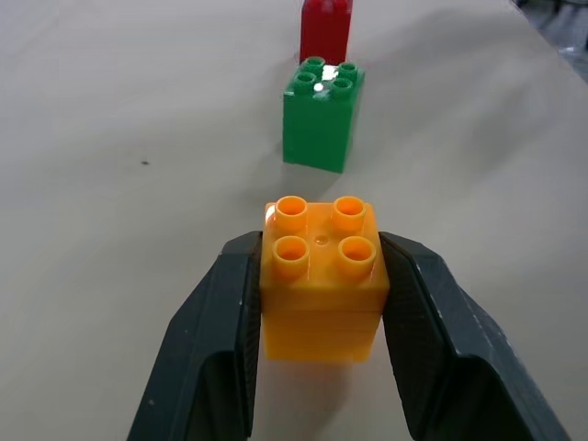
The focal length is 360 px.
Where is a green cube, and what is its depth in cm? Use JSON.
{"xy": [322, 115], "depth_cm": 15.6}
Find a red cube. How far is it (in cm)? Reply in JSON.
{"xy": [326, 29], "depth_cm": 21.0}
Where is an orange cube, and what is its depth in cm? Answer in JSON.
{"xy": [322, 280], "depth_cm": 8.4}
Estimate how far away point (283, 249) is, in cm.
8.6
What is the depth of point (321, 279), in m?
0.084
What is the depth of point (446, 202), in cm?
15.6
